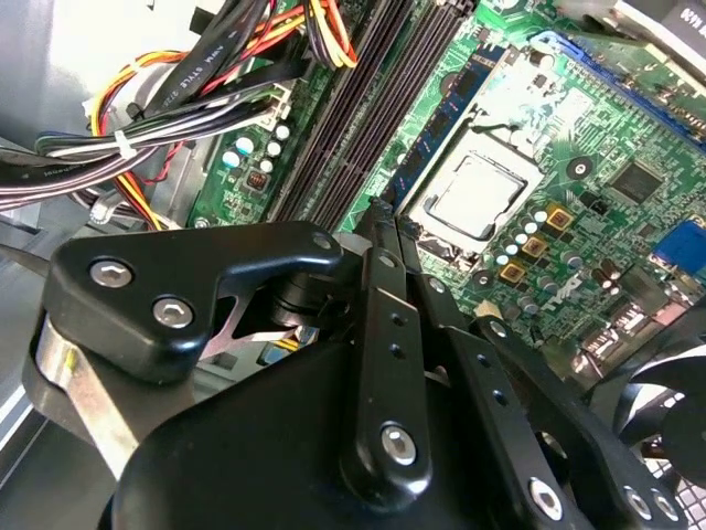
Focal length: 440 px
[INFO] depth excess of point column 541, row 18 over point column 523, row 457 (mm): 103
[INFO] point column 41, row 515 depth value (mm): 184
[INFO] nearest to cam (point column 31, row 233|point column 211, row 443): point column 211, row 443
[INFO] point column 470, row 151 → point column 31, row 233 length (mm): 189
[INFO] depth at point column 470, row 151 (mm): 200
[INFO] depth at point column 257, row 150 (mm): 203
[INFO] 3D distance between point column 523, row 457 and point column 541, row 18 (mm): 172
